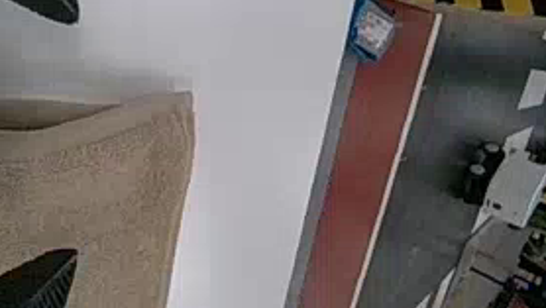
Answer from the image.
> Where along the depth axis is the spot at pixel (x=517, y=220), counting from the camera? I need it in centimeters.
approximately 448 centimeters
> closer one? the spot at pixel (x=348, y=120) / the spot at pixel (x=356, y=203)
the spot at pixel (x=348, y=120)
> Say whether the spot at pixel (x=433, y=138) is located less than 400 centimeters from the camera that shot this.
yes
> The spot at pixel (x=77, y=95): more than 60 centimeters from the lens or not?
no
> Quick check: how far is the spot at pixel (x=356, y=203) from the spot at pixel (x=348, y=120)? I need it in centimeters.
approximately 69 centimeters
